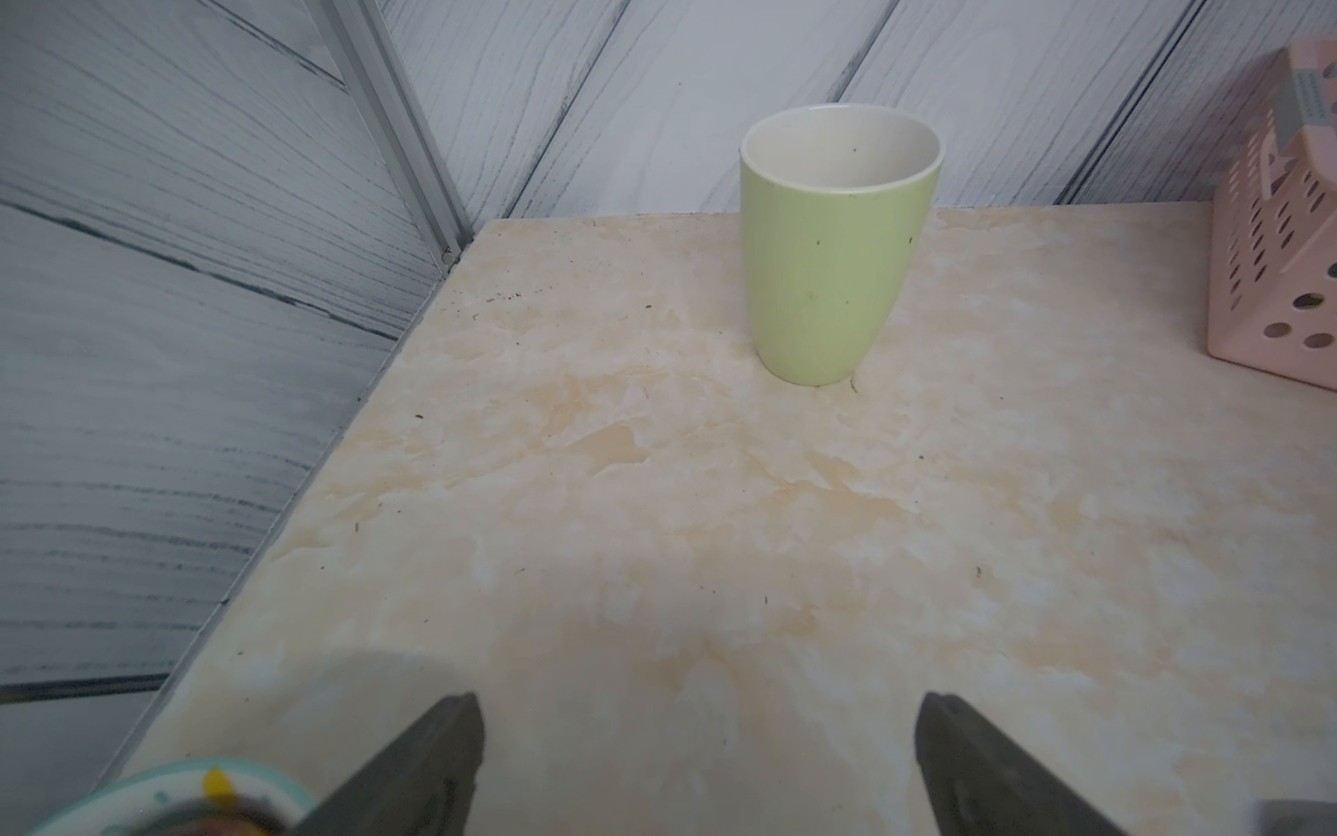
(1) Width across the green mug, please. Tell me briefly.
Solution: 0.067 metres wide.
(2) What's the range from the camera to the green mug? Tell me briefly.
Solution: Approximately 0.215 metres.
